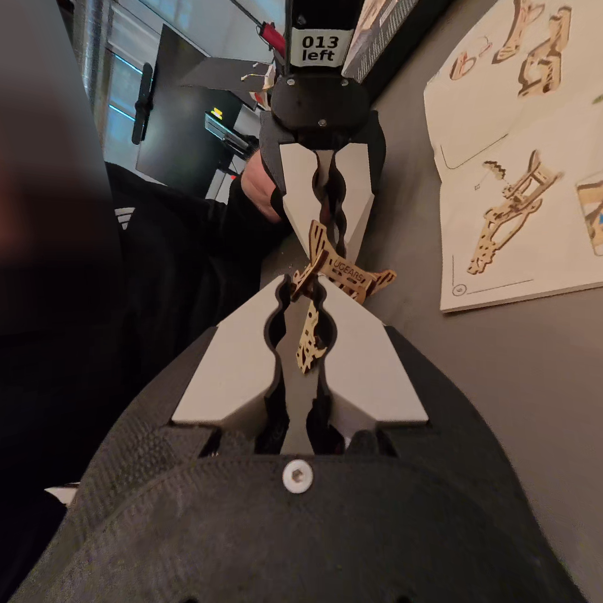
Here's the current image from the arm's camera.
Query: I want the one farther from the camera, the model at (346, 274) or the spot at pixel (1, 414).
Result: the spot at pixel (1, 414)
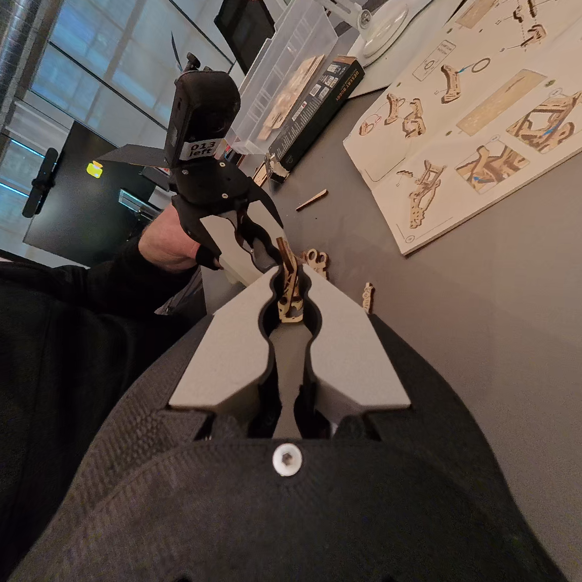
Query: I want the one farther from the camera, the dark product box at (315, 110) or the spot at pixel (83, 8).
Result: the spot at pixel (83, 8)
